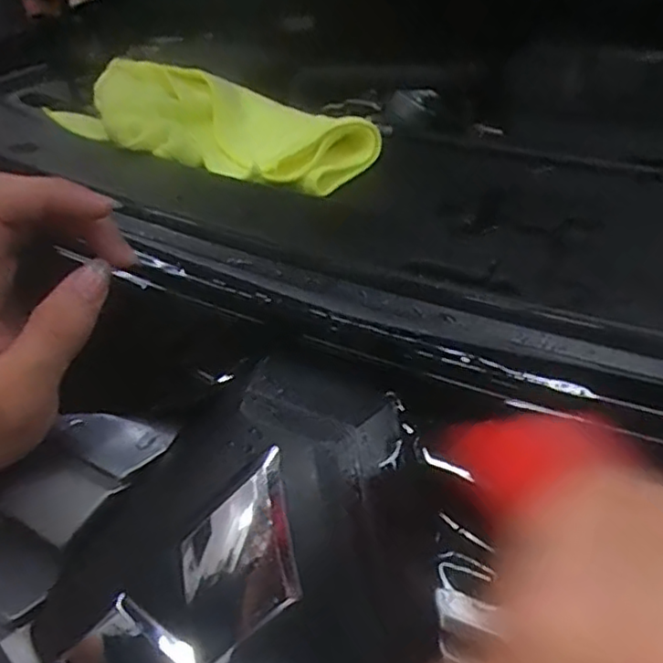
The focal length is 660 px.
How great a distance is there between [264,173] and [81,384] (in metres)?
0.21

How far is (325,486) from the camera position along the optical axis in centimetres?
24.5

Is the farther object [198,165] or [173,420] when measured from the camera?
[198,165]

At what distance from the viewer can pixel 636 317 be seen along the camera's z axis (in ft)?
0.94

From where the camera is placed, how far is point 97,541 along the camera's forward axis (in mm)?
294

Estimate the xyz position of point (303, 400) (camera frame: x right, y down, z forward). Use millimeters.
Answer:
(-11, 27, 264)

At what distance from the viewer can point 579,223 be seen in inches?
16.39

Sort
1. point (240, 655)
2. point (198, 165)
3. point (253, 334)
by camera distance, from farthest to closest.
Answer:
point (198, 165) → point (253, 334) → point (240, 655)

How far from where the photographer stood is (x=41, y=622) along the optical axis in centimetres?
30.6

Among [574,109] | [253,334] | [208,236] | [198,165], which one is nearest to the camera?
[253,334]

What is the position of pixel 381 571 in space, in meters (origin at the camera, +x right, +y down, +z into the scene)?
(0.019, 0.089, 0.248)

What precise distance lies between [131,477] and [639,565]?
0.21m

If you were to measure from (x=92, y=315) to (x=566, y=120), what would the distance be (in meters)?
0.66

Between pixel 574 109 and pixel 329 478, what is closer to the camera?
pixel 329 478

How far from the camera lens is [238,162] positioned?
50.7 centimetres

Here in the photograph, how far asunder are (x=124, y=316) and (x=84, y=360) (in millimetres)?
25

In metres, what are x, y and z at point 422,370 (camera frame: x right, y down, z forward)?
(0.036, 0.015, 0.265)

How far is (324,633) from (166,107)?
1.275ft

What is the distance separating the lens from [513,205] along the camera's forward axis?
0.45m

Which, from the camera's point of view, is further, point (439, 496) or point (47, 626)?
point (47, 626)

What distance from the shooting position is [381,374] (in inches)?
10.52

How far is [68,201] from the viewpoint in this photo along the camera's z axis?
10.26 inches

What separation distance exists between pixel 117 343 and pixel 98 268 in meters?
0.03
